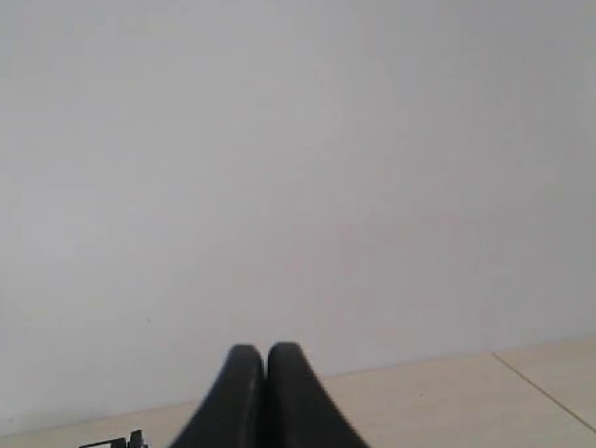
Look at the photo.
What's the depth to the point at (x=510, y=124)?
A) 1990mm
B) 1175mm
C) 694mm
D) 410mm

C

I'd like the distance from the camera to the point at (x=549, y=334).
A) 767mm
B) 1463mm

A

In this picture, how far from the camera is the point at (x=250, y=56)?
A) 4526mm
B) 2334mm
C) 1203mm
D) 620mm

D

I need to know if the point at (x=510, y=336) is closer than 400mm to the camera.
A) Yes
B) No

B

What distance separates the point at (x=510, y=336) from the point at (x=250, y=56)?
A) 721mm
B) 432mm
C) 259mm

B

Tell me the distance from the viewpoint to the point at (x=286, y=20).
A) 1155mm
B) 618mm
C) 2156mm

B

